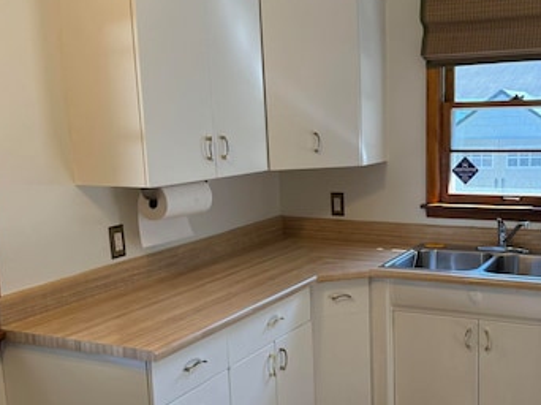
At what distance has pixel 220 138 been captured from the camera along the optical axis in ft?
9.22

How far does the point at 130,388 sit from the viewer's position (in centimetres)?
210

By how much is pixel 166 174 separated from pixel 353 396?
1.28m

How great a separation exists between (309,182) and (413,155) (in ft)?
1.97

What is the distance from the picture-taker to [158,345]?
207 centimetres

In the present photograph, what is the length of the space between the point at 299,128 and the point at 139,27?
953 mm

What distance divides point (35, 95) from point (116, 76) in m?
0.27

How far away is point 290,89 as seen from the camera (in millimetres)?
3108

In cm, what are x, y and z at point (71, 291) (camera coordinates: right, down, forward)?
(-70, 32, 257)

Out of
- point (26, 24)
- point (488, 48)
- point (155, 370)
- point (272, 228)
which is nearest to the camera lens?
point (155, 370)

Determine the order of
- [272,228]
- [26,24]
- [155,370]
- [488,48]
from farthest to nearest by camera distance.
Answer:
[272,228] → [488,48] → [26,24] → [155,370]

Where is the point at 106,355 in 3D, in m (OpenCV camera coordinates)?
(-0.48, 0.46, 2.12)

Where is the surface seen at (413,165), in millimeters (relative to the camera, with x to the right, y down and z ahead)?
(709, -185, 3394)

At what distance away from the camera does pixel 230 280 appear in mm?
2862

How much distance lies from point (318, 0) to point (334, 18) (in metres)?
0.10

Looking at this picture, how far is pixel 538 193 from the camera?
3.14 m

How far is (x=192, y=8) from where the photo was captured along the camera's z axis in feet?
8.58

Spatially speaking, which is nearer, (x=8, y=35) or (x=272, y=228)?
(x=8, y=35)

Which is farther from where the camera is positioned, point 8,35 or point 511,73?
point 511,73

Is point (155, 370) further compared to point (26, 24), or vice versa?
point (26, 24)

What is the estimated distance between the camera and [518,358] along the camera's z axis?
2.67 metres

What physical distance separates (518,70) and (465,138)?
0.40m

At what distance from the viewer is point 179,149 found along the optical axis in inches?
102
